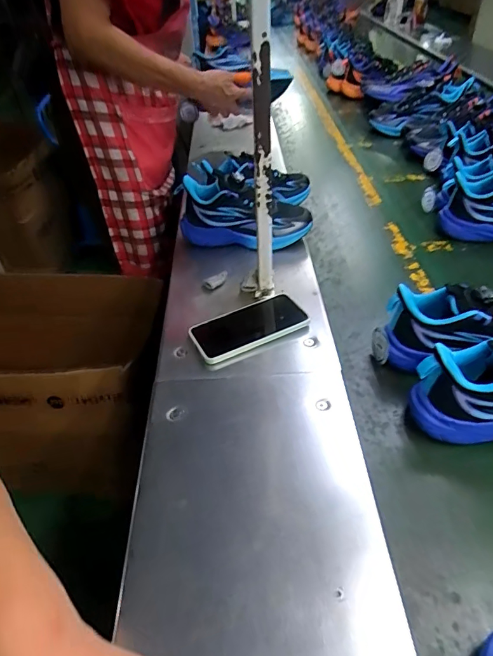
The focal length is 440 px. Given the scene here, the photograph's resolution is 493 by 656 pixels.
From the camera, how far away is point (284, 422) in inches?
19.79

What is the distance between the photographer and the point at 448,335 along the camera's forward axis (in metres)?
0.529

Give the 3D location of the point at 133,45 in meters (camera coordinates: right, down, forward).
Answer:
(-0.229, -0.574, 0.902)

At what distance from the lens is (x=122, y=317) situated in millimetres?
1202

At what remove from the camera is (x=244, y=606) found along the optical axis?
0.369 meters

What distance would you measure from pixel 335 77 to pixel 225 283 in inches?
47.29

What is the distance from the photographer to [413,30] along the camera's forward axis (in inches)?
91.47

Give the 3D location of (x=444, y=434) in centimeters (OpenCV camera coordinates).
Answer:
(21.8, 11.7, 48.8)

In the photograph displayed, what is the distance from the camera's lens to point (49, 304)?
46.87 inches

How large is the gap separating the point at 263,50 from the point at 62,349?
1.022 meters

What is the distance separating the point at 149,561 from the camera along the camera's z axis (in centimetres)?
39.7

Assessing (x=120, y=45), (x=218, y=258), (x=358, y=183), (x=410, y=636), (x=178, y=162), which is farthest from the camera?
(x=178, y=162)

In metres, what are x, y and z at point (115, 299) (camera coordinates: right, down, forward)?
(-0.342, -0.076, 1.164)

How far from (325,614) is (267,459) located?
0.148 metres

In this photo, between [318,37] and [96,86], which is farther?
[318,37]

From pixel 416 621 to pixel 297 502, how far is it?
13.4 centimetres

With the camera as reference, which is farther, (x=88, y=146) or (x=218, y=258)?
(x=88, y=146)

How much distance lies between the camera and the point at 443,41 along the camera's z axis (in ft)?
6.552

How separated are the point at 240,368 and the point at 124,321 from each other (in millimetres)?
713

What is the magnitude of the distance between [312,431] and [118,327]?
33.56 inches

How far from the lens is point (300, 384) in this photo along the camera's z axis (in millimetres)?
549

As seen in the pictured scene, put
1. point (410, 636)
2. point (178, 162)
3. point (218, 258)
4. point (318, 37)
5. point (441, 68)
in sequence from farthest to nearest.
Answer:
point (318, 37), point (441, 68), point (178, 162), point (218, 258), point (410, 636)
